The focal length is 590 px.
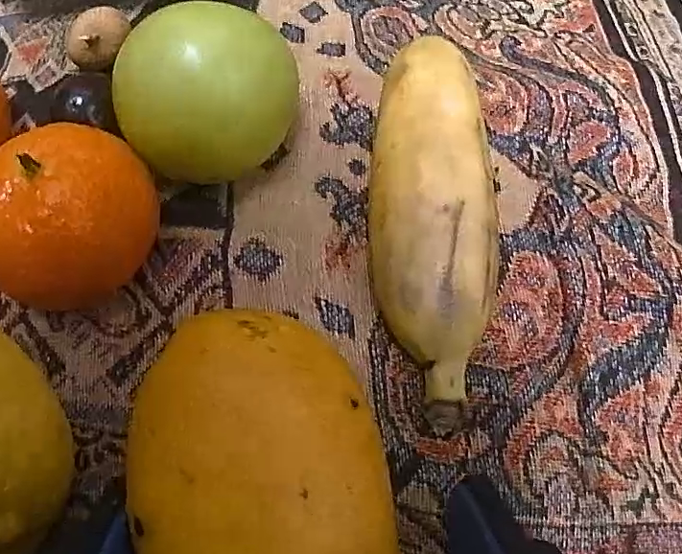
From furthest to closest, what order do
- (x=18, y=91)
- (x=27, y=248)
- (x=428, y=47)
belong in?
(x=18, y=91) → (x=428, y=47) → (x=27, y=248)

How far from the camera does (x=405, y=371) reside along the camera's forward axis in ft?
0.437

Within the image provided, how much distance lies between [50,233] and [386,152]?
0.079m

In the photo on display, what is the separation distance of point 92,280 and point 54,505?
0.052m

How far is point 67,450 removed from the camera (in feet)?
0.338

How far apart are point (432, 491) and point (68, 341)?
0.311 ft

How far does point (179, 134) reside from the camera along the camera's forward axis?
133mm

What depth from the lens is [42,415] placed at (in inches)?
3.86

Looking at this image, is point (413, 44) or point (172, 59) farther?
point (413, 44)

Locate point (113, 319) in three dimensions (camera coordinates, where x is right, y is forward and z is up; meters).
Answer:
(-0.057, 0.140, -0.010)

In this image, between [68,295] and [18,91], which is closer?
[68,295]

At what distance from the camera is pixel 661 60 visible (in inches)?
7.31

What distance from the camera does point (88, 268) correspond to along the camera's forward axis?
12.3 centimetres

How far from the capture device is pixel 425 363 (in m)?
0.127

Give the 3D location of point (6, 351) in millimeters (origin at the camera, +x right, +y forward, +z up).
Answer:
(-64, 99, -13)

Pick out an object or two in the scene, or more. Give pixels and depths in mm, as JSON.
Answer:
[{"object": "mango", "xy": [265, 500], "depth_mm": 88}]

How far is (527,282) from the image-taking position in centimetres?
14.2

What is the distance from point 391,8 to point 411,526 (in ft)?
0.542
